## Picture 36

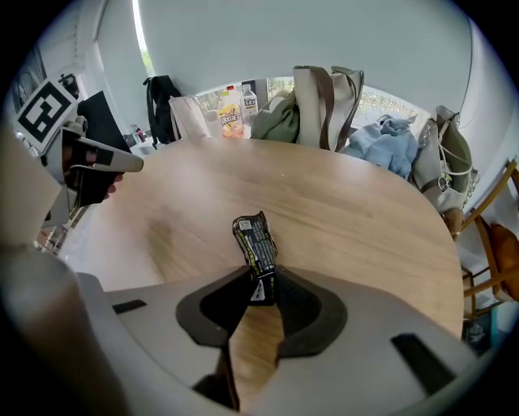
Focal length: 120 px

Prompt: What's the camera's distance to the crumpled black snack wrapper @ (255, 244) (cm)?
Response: 11.2

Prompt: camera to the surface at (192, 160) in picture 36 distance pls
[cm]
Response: 28.4

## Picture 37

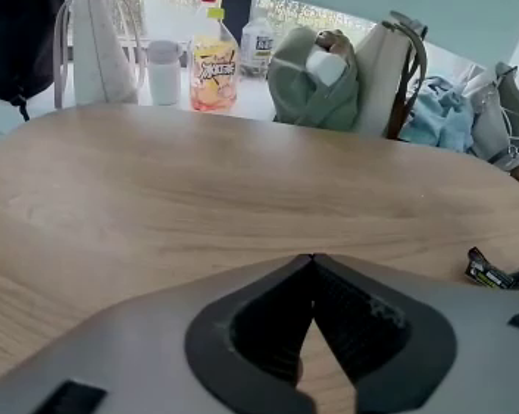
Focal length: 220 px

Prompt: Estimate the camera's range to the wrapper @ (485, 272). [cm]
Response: 15.6

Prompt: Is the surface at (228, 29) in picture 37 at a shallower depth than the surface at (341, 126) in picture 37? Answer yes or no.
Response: no

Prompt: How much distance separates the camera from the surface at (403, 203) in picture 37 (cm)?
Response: 23.5

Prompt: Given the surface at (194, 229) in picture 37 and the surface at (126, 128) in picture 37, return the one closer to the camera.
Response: surface at (194, 229) in picture 37

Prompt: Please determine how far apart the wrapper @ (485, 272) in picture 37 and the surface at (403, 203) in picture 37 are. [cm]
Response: 12.0

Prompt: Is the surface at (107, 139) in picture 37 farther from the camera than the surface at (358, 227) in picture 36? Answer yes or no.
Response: yes

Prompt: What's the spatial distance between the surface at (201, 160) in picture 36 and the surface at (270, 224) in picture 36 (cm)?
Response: 24.9

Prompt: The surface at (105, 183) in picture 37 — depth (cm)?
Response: 22.2

